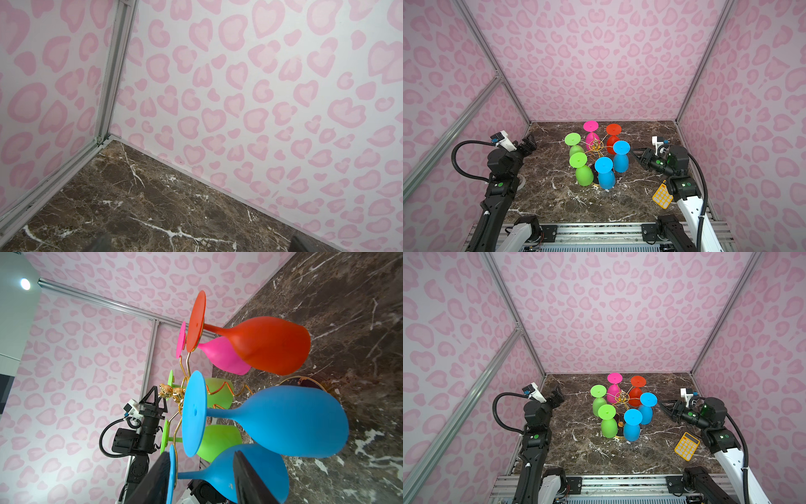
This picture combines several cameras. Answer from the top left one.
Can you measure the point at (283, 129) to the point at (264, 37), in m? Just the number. 0.236
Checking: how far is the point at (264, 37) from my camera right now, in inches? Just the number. 18.2
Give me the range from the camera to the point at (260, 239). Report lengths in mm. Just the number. 525
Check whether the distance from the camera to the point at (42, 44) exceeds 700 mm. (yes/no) No
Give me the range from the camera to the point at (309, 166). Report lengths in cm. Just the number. 58.0
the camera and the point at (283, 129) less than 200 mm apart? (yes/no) No
